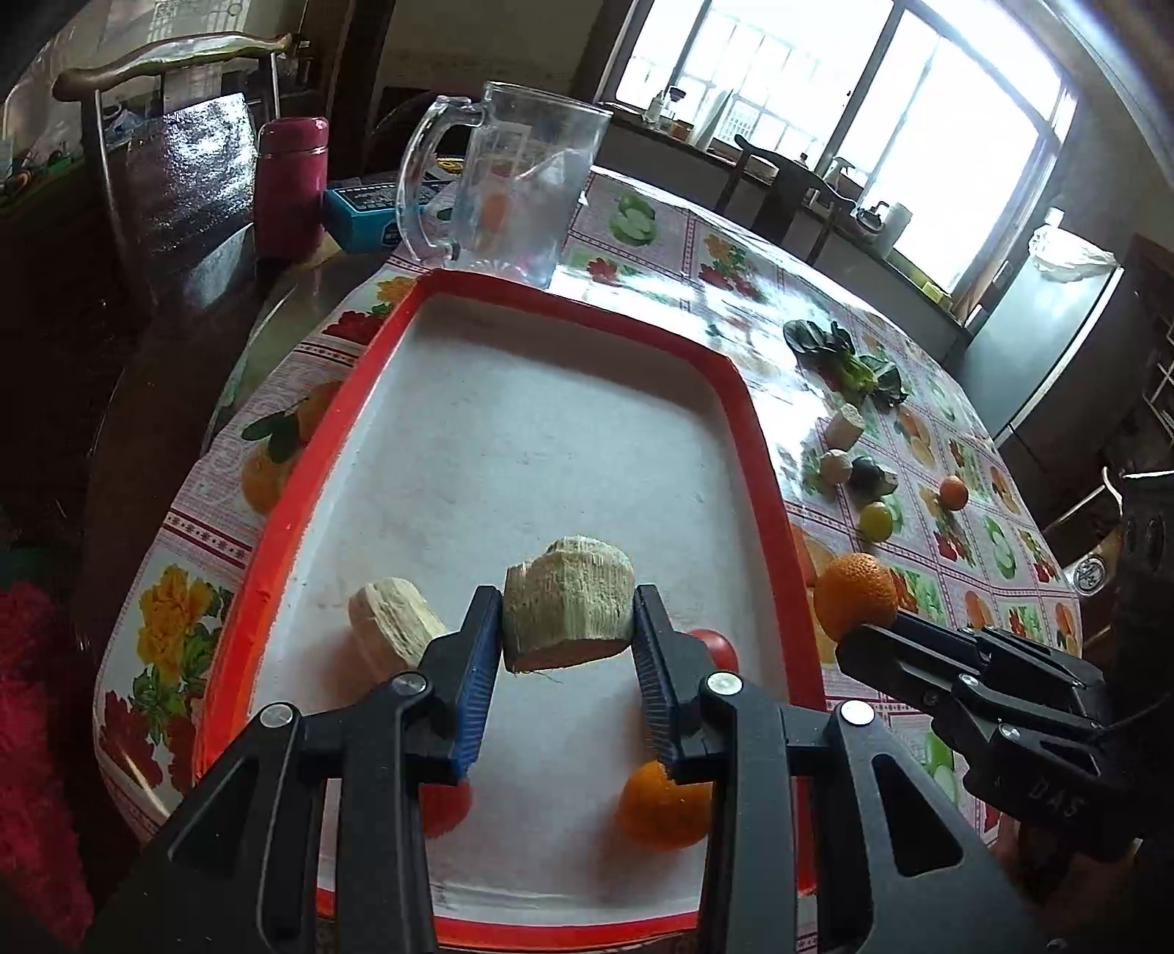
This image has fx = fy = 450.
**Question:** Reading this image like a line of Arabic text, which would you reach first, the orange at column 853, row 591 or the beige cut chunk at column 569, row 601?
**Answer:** the orange

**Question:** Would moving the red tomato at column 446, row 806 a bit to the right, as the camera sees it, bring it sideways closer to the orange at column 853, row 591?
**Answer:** yes

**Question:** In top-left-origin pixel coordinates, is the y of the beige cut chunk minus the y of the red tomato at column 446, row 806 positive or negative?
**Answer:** negative

